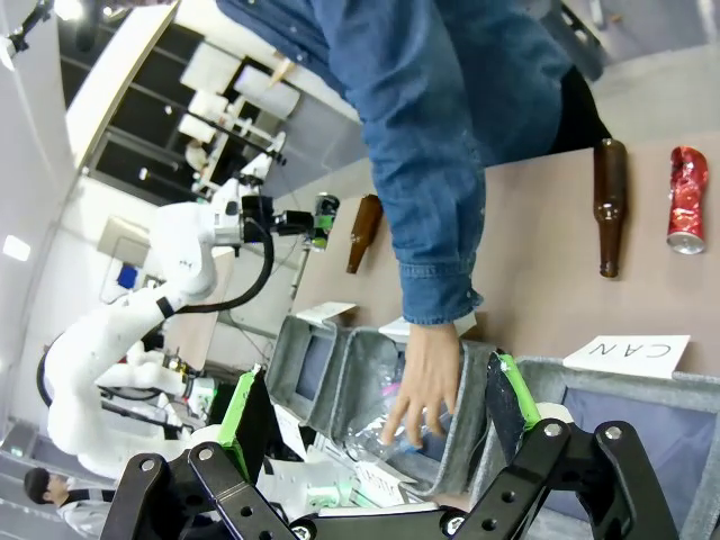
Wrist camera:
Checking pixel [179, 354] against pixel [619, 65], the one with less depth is pixel [619, 65].
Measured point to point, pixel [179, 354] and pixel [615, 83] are 2.62 m apart.
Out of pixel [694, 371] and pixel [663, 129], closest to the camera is pixel [694, 371].
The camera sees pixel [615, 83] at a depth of 1.50 m.
